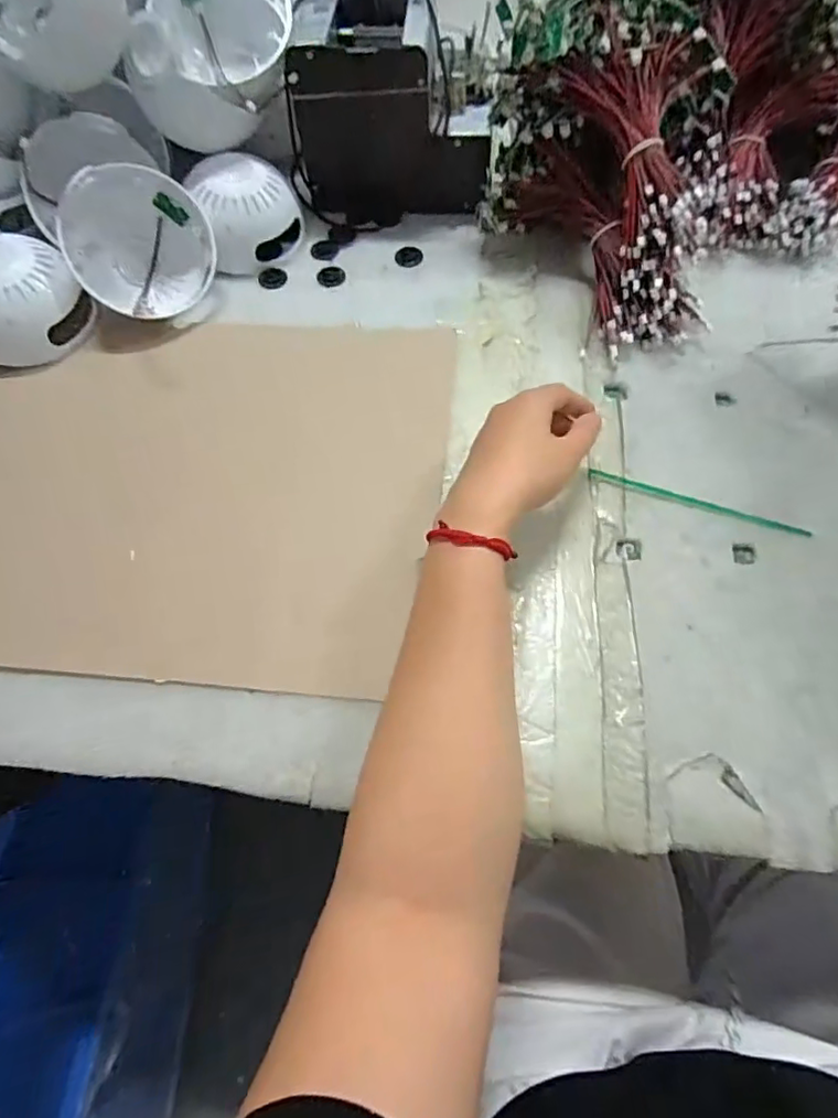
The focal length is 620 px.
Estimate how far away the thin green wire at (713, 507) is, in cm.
45.9
